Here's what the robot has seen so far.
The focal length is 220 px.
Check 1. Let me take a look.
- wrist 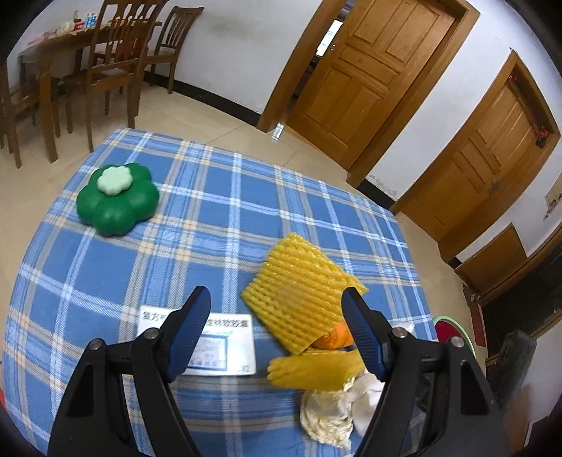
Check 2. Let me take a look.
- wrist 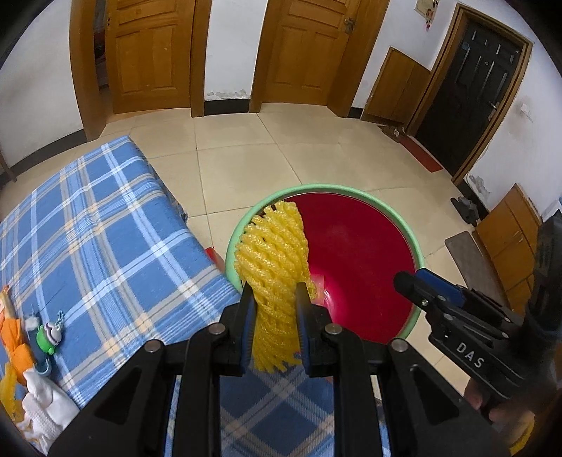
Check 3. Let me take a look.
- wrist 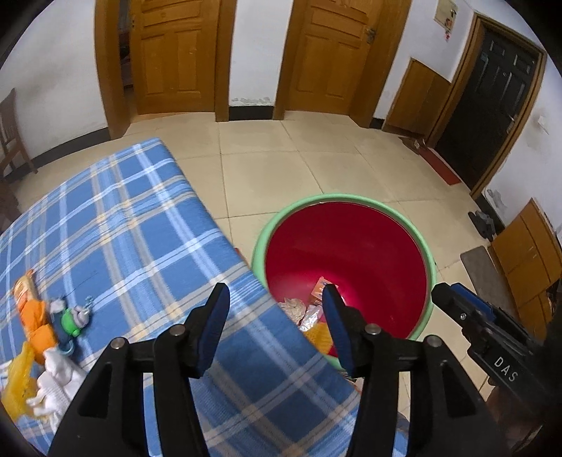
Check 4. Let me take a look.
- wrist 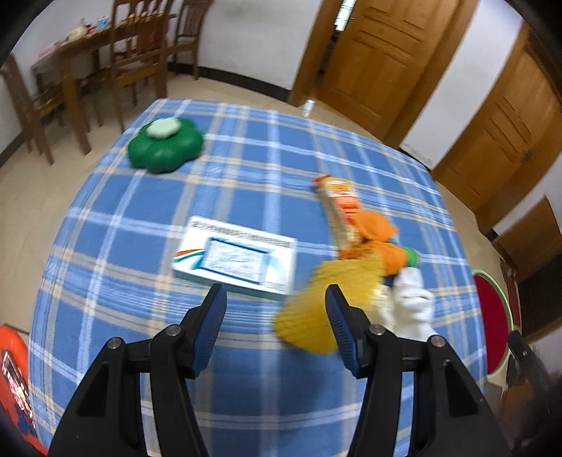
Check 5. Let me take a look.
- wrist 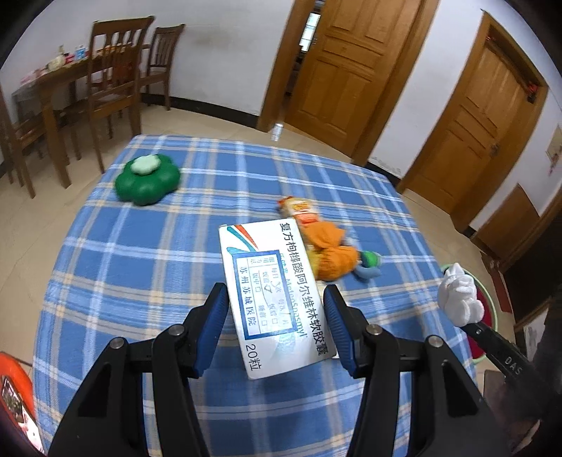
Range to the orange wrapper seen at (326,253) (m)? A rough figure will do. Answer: About 0.2 m.
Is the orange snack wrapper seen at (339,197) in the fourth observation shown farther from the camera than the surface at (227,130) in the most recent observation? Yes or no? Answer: No.
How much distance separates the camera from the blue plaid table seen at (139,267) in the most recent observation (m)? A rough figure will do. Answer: About 0.2 m.
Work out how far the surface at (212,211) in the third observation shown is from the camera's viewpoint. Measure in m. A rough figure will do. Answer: About 0.9 m.
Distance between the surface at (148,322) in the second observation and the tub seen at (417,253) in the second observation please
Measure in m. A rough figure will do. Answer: About 0.3 m.
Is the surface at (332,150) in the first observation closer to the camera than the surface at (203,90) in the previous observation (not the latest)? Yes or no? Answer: No.
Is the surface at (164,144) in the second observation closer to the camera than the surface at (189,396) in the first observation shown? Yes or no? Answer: No.
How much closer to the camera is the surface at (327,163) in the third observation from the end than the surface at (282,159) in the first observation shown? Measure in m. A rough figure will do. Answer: 0.2 m.
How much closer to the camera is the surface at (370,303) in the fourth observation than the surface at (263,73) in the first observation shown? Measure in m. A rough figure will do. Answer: 1.2 m.
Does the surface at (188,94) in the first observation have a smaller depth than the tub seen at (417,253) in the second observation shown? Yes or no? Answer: No.
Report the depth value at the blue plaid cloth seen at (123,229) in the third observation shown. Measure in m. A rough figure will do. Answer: About 0.2 m.
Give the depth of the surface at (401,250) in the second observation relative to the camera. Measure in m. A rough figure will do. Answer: About 0.3 m.
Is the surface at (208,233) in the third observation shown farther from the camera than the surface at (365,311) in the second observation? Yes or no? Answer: No.
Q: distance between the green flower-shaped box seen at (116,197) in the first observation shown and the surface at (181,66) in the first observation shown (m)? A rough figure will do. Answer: About 2.1 m.
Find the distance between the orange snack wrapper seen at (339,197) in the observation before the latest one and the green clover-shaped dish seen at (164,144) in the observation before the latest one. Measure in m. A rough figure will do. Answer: About 0.2 m.
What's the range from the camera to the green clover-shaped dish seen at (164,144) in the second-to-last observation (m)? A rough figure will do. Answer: About 0.2 m.
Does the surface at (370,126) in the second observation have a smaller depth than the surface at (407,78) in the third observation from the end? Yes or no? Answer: No.
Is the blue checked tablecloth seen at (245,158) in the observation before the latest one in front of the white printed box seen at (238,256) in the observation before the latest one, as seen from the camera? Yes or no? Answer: No.
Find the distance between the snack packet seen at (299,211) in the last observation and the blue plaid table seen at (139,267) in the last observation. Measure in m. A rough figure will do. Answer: About 0.2 m.
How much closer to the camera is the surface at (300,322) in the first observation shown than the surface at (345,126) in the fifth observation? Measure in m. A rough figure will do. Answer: 1.5 m.
